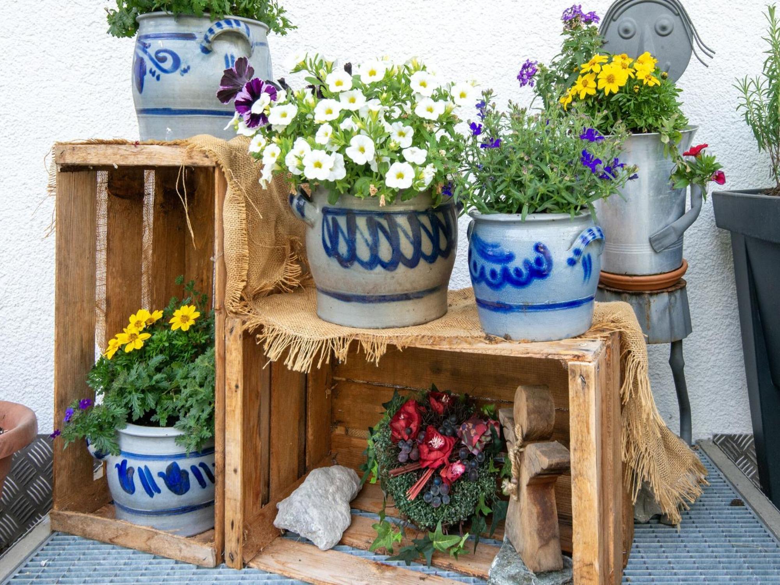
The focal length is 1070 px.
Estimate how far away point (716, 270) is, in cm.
167.2
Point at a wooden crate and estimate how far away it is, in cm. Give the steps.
Pixel: (128, 278)
Edges: (119, 543), (135, 147)
Size in pixels = sqrt((135 - 119)^2 + (543 - 147)^2) = 396 px
Actual size ≈ 55.1 cm
Depth = focal length * actual size / size in pixels = 1070 * 55.1 / 396 = 148.9 cm
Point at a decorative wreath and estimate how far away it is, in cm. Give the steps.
Pixel: (436, 458)
Edges: (390, 400), (485, 514)
Size in pixels = sqrt((485 - 390)^2 + (514 - 400)^2) = 148 px
Actual size ≈ 19.2 cm
Depth = focal length * actual size / size in pixels = 1070 * 19.2 / 148 = 138.8 cm
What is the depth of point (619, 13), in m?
1.468
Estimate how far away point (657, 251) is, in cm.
145.3
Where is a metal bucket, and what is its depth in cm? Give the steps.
Pixel: (643, 210)
Edges: (631, 273), (659, 134)
Size in pixels = sqrt((659 - 631)^2 + (273 - 134)^2) = 142 px
Actual size ≈ 19.0 cm
Depth = focal length * actual size / size in pixels = 1070 * 19.0 / 142 = 143.2 cm
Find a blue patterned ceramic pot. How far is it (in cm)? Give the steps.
Pixel: (378, 257)
Edges: (306, 238), (448, 276)
Size in pixels = sqrt((448 - 306)^2 + (276 - 238)^2) = 147 px
Actual size ≈ 17.4 cm
Depth = focal length * actual size / size in pixels = 1070 * 17.4 / 147 = 126.7 cm
